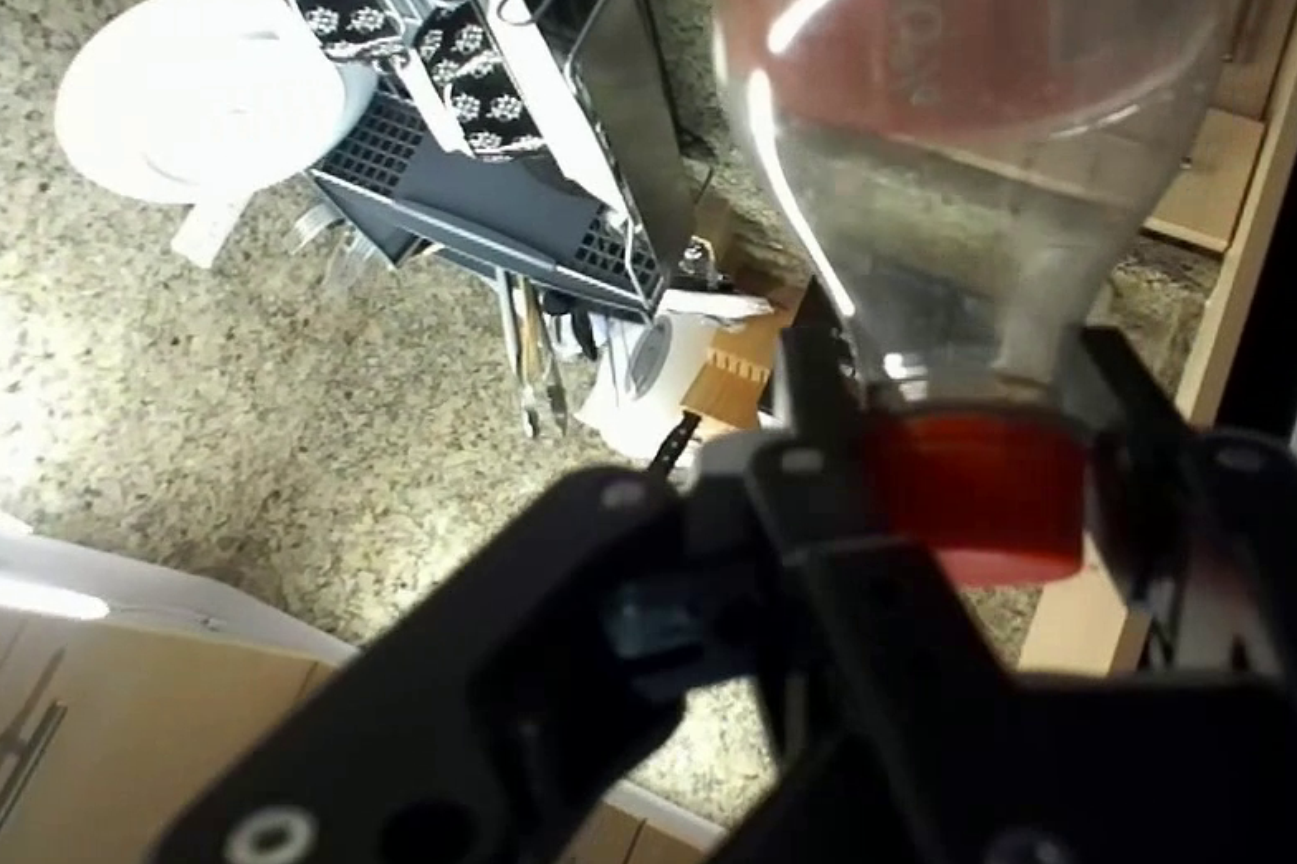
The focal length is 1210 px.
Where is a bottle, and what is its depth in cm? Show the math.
Location: (968, 58)
Opposite edges: (715, 49), (1216, 49)
Apparent size = 1216 - 715 = 501 px
Actual size ≈ 6.4 cm
Distance from the camera = focal length · actual size / apparent size = 1210 · 6.4 / 501 = 15.5 cm
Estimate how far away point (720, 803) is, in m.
1.42
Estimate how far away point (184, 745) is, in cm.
103.6
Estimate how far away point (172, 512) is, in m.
1.41
